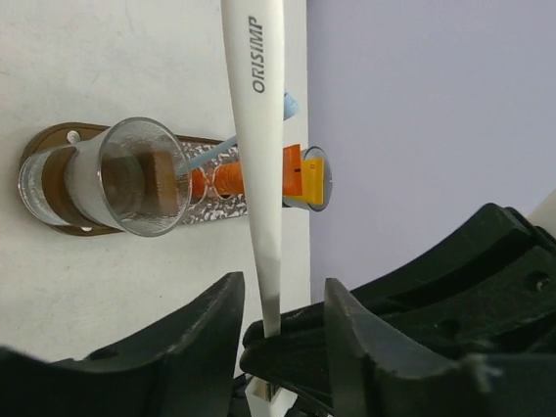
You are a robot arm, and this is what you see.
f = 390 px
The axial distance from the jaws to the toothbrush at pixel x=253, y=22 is 1.4 centimeters.
